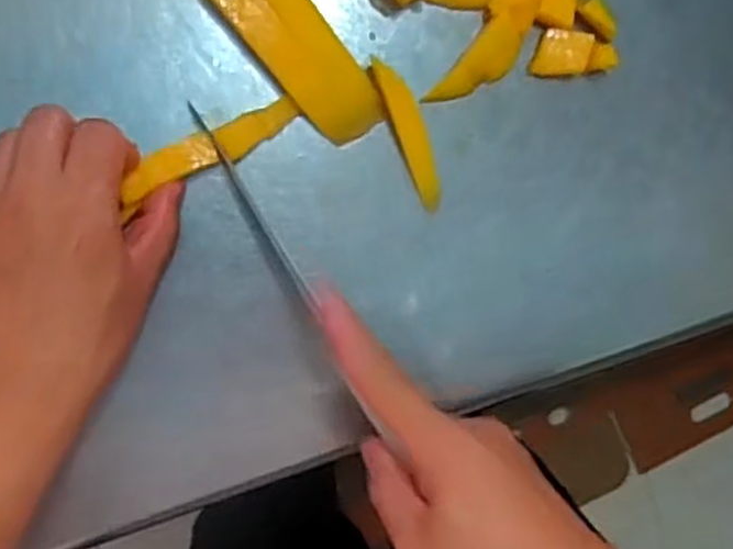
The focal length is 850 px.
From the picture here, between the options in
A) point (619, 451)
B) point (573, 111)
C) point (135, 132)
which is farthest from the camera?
point (619, 451)

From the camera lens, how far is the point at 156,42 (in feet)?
1.245

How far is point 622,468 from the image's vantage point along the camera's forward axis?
1.346 meters

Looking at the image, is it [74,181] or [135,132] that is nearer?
[74,181]

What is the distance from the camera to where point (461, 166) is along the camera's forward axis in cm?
41.0

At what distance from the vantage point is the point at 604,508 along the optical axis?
1347 millimetres

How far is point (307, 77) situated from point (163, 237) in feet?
0.321

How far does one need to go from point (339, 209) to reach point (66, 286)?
138 mm

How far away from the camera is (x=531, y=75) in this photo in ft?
1.353

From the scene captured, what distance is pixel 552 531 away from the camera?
1.023ft

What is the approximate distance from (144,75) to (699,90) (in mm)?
273

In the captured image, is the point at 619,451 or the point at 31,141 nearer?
the point at 31,141

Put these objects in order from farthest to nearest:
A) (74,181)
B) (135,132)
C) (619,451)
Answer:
(619,451) > (135,132) > (74,181)

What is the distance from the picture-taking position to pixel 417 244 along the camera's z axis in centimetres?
40.7

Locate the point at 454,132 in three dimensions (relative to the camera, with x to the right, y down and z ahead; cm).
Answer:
(4.2, -6.8, 40.8)

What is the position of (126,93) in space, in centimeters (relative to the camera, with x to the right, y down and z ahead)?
(-10.8, -8.2, 37.9)

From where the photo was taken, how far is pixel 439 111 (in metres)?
0.404

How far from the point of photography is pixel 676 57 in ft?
1.399

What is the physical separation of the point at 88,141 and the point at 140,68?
6.5cm

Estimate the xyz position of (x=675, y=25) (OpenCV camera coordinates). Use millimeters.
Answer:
(152, -123, 424)

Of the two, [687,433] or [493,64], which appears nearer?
[493,64]

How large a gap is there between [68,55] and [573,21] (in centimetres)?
23.4

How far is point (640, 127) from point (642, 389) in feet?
3.279
